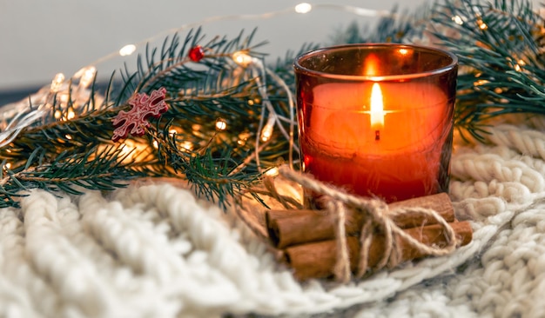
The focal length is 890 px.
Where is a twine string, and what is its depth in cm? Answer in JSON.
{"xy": [370, 227], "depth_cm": 37.7}
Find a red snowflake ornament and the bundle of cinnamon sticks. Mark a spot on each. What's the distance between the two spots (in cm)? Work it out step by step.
Red snowflake ornament: pixel (139, 114), depth ≈ 42.4 cm
Bundle of cinnamon sticks: pixel (319, 235), depth ≈ 37.8 cm
Gap in the image plane ≈ 9.9 cm
Depth gap = 42.4 - 37.8 = 4.6 cm
Total distance = √(gap in the image plane² + depth gap²) = √(9.9² + 4.6²) = 10.9 cm
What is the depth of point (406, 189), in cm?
40.5
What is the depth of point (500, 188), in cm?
41.8
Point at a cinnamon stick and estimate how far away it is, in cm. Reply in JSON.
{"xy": [327, 248], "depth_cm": 37.2}
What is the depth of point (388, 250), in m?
0.372
